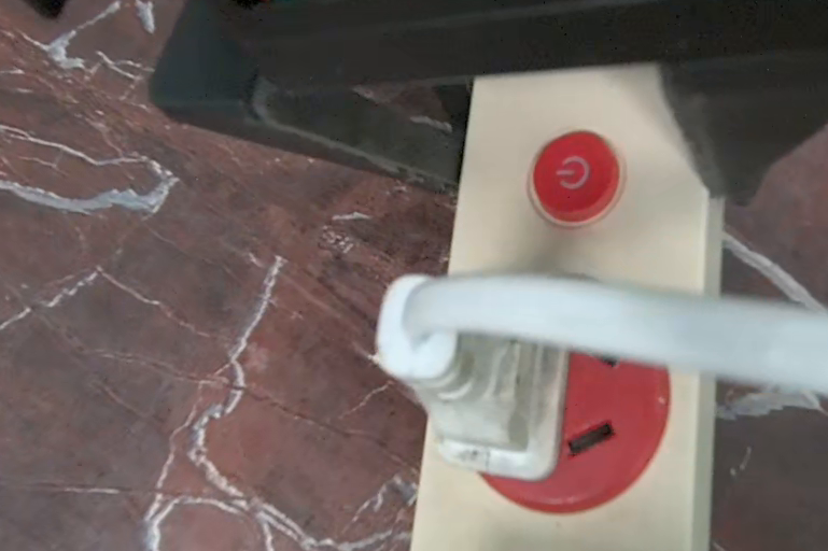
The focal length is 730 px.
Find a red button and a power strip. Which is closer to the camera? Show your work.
Red button: at (579, 167), depth: about 12.9 cm
Power strip: at (622, 548), depth: about 10.9 cm
Comparison: 10.9 < 12.9
Answer: power strip
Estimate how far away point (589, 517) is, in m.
0.11
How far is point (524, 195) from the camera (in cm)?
13.3
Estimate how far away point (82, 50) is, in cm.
17.7
